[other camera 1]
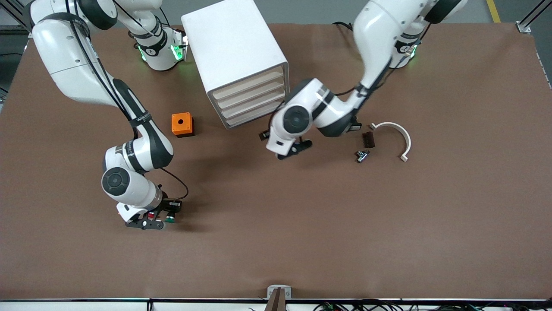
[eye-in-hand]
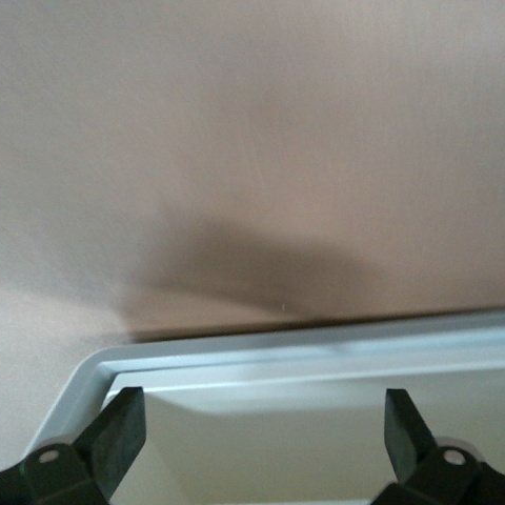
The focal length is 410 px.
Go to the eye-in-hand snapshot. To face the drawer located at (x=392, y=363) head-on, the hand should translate 0.059 meters right and 0.010 meters up.
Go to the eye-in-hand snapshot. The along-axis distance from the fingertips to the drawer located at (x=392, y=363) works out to 0.029 meters.
